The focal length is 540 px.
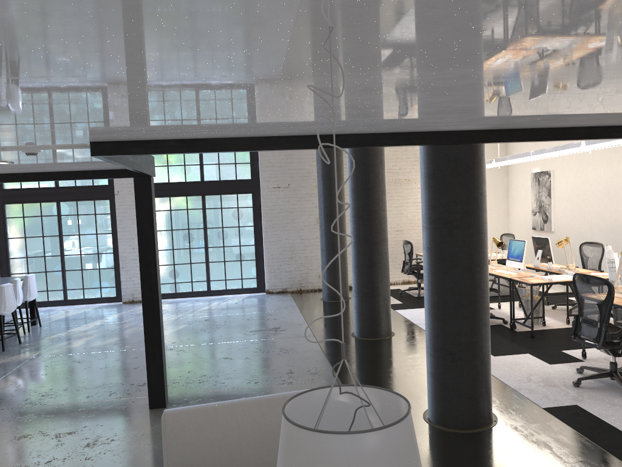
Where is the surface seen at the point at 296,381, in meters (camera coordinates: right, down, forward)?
(-0.16, 1.49, 5.74)

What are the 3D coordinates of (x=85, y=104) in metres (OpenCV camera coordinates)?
(-0.87, -0.53, 2.09)

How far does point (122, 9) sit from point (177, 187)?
1075cm

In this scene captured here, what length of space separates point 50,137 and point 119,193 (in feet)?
28.6

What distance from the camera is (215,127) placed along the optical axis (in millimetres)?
2817

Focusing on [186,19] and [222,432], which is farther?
[222,432]

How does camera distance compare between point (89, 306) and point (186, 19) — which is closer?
point (186, 19)

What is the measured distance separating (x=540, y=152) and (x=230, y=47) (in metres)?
7.36

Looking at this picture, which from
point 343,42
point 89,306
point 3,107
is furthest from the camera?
point 89,306

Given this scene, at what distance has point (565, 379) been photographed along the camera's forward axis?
17.7ft

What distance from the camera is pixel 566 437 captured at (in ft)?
13.5

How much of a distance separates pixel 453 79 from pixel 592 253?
25.3 feet

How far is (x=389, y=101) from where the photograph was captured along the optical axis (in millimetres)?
2319

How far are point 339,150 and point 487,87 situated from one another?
27.2 feet

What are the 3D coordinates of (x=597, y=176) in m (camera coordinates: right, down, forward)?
(4.87, -1.12, 9.16)

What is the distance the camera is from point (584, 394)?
496cm

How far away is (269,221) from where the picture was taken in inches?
458

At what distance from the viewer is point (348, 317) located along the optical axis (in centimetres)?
886

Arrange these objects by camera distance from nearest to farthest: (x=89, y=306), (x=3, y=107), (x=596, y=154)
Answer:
(x=3, y=107) → (x=596, y=154) → (x=89, y=306)

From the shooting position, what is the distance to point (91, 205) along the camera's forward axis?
451 inches

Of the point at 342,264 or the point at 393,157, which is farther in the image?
the point at 393,157

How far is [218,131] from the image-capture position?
2972 mm

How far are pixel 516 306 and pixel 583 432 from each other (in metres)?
5.10
